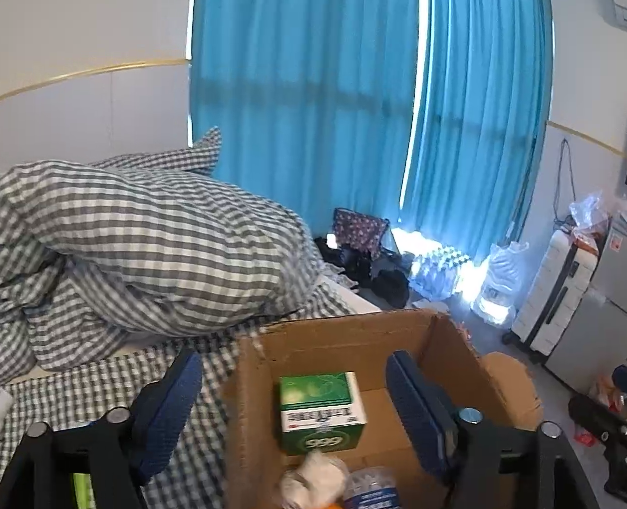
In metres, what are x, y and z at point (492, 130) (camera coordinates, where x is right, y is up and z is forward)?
(1.163, 0.808, 1.630)

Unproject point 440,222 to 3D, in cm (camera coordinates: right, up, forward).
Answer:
(95.0, 24.5, 216.3)

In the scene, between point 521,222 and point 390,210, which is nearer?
point 521,222

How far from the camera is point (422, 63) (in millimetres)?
1811

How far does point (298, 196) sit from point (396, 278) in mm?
745

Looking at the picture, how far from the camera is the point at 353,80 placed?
1.614 meters

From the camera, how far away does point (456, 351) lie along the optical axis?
32.3 cm

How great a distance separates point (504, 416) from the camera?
225mm

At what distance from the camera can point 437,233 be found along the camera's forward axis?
86.84 inches

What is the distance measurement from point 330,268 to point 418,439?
1.686 m

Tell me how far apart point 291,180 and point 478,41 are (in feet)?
5.293

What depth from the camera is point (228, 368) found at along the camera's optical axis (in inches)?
17.64

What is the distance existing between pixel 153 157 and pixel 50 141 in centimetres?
59.6

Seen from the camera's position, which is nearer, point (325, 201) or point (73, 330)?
point (73, 330)

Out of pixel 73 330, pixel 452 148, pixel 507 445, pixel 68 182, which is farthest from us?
pixel 452 148

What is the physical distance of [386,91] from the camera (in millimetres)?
1777

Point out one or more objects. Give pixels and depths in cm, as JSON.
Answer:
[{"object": "crumpled white cloth", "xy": [314, 481], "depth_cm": 24.7}, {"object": "bed", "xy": [204, 491], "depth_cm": 26.8}, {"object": "cardboard box", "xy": [449, 347], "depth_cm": 33.8}, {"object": "green carton", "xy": [321, 411], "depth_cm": 30.8}, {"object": "blue-labelled jar", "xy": [374, 506], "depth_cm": 22.3}]

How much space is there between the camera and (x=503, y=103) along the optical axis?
1506 millimetres
